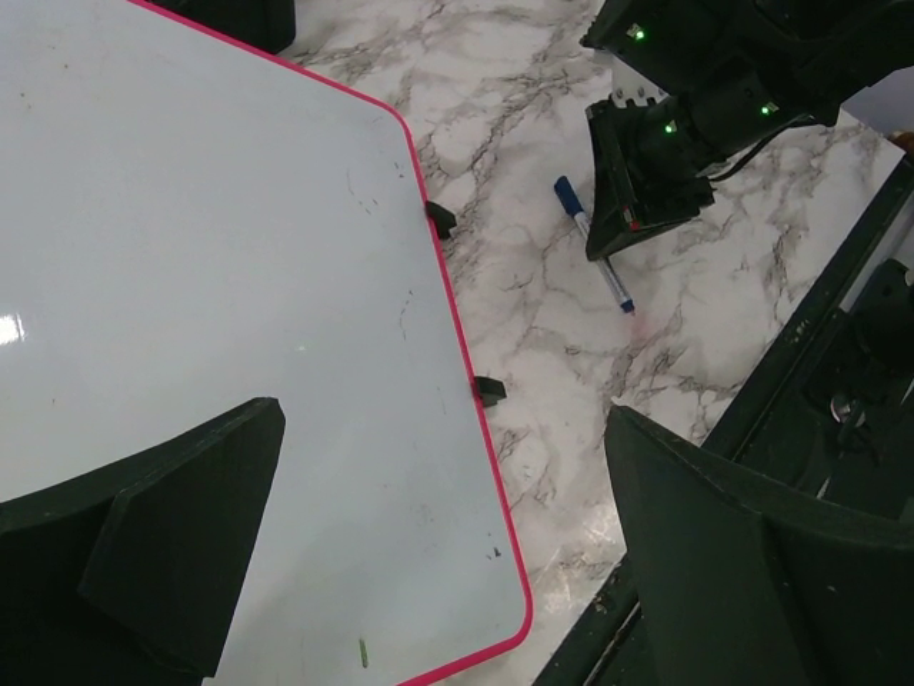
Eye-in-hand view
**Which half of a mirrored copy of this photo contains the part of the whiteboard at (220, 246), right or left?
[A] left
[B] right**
[B]

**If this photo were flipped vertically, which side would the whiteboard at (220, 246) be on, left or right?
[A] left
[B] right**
[A]

